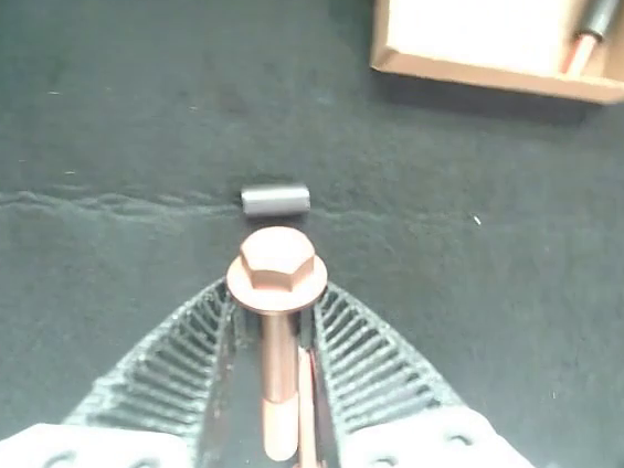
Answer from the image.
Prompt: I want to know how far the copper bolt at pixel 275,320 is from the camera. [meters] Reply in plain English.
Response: About 0.116 meters.

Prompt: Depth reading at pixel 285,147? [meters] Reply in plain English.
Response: It's 0.268 meters away.

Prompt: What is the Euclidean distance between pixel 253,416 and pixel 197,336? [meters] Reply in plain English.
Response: About 0.195 meters, straight-line.

